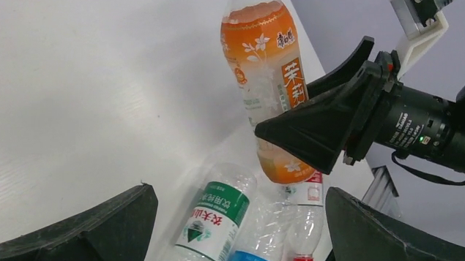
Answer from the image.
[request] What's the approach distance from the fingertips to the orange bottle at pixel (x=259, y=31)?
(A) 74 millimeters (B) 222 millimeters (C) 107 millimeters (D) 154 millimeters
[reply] D
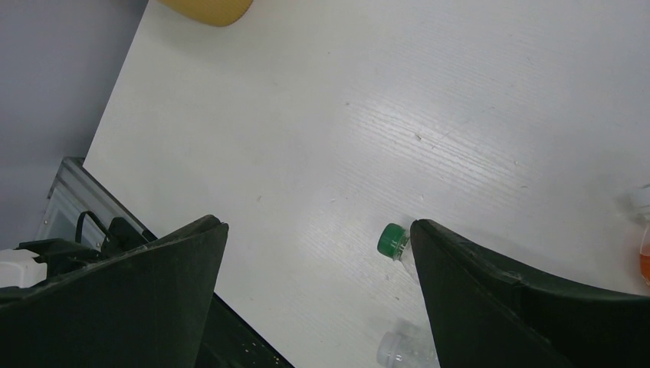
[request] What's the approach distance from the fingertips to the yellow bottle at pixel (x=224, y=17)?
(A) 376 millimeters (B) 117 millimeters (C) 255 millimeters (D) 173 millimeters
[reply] A
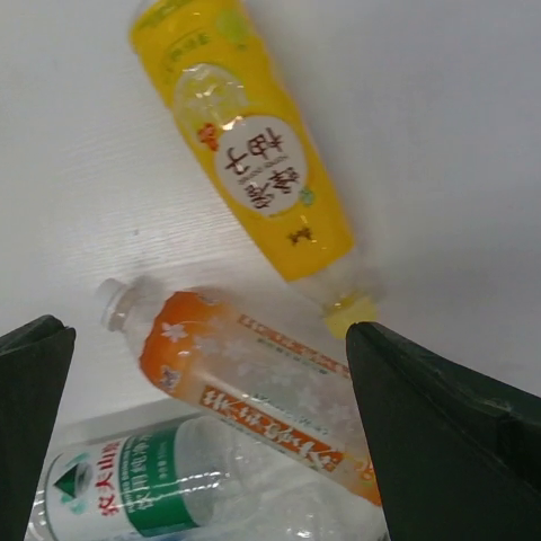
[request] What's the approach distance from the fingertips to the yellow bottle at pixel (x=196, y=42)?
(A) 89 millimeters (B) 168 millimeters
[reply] B
